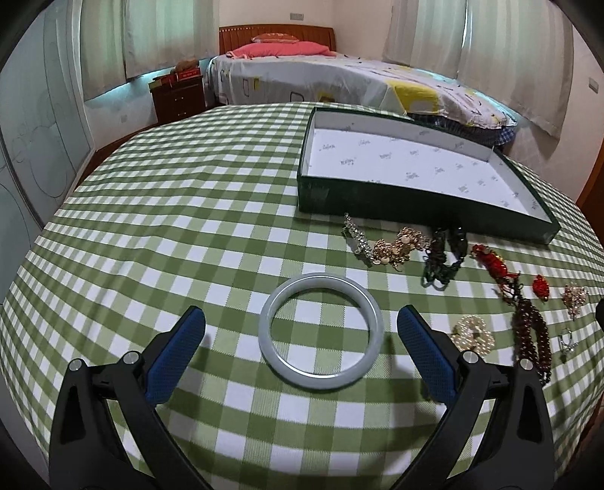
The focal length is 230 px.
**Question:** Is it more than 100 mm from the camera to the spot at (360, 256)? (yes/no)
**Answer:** yes

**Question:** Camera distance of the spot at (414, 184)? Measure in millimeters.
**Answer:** 226 mm

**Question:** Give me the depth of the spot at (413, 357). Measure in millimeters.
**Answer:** 88 mm

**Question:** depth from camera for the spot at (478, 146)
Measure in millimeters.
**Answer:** 290 mm

